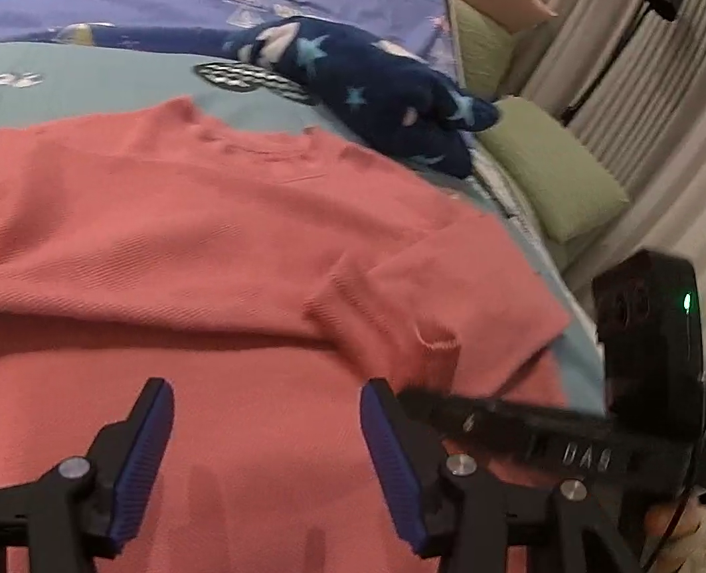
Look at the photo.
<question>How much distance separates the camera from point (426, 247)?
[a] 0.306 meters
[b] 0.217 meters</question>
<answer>a</answer>
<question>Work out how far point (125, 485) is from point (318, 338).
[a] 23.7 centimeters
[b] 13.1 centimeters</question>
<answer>b</answer>
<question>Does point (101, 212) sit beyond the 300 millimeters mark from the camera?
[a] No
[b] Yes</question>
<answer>a</answer>
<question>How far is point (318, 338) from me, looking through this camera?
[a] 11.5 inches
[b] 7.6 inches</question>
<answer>b</answer>
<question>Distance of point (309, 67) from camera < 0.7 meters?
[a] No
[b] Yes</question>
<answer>b</answer>
